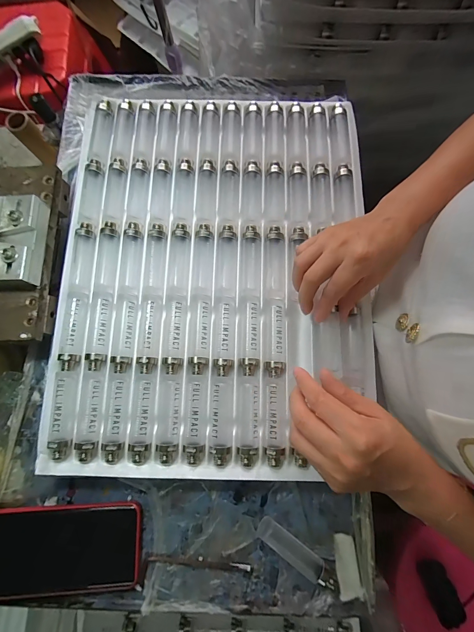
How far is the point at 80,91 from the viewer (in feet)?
1.324

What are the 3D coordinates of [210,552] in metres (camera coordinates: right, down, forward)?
(-0.028, 0.243, 0.297)

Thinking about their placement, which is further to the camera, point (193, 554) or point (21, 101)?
point (21, 101)

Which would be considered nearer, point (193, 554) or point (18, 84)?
point (193, 554)

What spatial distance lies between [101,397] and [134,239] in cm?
17.7

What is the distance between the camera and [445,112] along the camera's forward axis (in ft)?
1.511

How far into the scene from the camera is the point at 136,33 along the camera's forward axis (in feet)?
2.813

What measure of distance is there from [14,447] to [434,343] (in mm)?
430

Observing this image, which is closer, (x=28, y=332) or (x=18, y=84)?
(x=28, y=332)

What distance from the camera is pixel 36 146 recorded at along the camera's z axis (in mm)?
437

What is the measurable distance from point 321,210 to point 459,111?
1.107 feet

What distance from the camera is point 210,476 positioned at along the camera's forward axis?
0.282 meters

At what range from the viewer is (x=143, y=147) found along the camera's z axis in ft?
1.152

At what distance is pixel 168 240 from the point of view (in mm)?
335

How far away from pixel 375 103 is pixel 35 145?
556 mm

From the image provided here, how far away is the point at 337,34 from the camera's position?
43.7 centimetres

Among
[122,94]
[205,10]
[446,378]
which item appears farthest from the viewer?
[205,10]

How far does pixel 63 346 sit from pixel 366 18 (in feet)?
1.940

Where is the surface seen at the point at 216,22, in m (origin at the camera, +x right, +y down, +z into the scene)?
(-0.033, -0.460, 0.453)

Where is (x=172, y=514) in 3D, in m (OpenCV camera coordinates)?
(-0.068, 0.210, 0.305)

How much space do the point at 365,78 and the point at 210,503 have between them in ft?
2.116

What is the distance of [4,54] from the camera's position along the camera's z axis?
2.105 feet

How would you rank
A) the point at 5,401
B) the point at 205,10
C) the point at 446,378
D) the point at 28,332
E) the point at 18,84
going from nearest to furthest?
the point at 446,378, the point at 28,332, the point at 5,401, the point at 205,10, the point at 18,84
